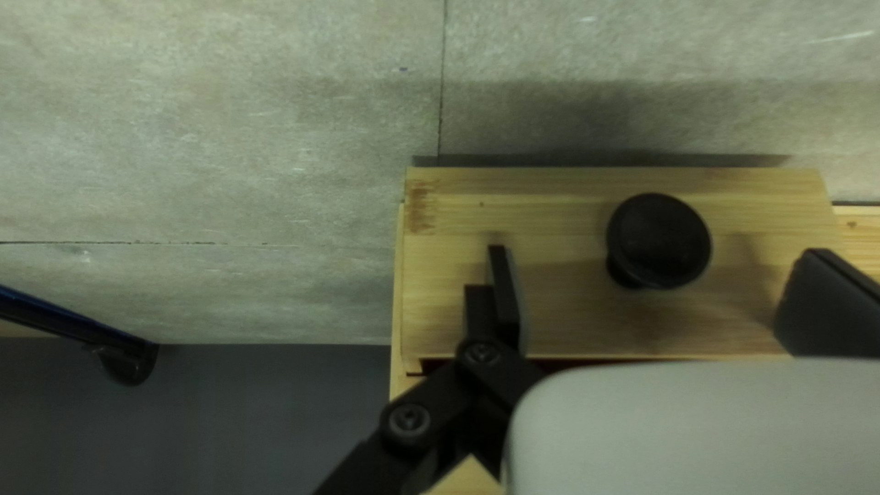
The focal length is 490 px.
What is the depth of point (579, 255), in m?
0.168
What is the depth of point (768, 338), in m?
0.159
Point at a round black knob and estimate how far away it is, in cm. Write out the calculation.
Pixel: (658, 239)
Endpoints: (607, 240), (711, 240)
Apparent size = 711 - 607 = 104 px
Actual size ≈ 3.2 cm
Depth = focal length × actual size / apparent size = 490 × 3.2 / 104 = 15.1 cm
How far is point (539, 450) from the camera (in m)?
0.070
